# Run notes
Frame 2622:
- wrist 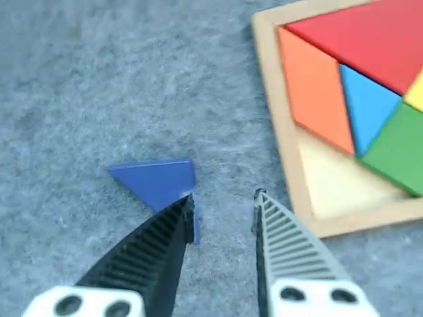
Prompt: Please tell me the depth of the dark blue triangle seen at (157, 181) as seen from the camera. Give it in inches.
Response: 6.2 in, roughly.

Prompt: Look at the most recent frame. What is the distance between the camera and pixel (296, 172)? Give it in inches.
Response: Depth: 5.8 in.

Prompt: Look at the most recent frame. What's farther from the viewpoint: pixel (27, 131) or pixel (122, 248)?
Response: That's pixel (27, 131).

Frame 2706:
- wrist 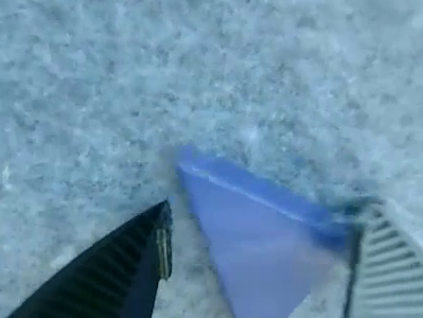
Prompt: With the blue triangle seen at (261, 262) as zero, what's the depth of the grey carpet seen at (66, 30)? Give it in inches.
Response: -0.9 in, approximately.

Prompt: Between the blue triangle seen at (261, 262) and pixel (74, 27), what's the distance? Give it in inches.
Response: ~2.7 in

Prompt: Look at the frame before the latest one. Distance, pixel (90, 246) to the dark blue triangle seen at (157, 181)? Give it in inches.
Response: ~2.2 in

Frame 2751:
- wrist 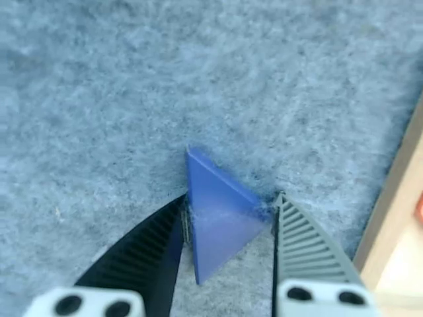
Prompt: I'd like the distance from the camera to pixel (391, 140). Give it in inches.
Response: 4.2 in from the camera.

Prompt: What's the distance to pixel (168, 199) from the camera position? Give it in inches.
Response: It's roughly 4.7 in from the lens.

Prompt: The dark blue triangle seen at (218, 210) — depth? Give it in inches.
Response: It's roughly 4.5 in from the lens.

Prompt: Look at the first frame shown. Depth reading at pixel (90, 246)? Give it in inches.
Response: Roughly 6.7 in from the viewpoint.

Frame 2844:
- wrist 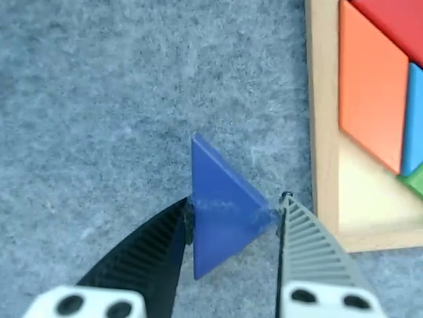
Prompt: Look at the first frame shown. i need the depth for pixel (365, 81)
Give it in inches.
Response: That's 5.6 in.

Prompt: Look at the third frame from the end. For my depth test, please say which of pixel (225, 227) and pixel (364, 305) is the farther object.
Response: That would be pixel (225, 227).

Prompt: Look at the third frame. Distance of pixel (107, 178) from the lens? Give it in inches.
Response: Roughly 4.5 in.

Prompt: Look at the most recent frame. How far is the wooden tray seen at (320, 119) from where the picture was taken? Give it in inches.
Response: 4.8 in, roughly.

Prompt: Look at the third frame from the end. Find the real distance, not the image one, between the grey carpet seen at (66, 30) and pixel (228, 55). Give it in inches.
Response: About 1.3 in, straight-line.

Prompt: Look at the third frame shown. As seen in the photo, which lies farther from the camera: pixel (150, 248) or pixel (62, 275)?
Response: Pixel (62, 275) is more distant.

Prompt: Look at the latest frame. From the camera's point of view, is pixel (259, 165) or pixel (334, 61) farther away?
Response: Pixel (259, 165) lies farther out.

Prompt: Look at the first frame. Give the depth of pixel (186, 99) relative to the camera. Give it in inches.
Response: 6.3 in.

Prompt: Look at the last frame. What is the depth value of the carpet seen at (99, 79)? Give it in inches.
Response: 5.0 in.

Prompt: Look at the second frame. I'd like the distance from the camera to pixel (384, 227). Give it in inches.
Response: About 4.3 in.

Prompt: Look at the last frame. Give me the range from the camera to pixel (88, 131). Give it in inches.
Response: Looks like 5.3 in.

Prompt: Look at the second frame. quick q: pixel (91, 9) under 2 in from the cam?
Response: no

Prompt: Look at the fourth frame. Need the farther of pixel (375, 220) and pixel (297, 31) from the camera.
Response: It would be pixel (375, 220).

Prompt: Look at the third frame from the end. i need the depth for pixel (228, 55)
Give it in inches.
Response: About 3.8 in.

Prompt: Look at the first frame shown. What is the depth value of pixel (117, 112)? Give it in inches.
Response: Approximately 6.5 in.

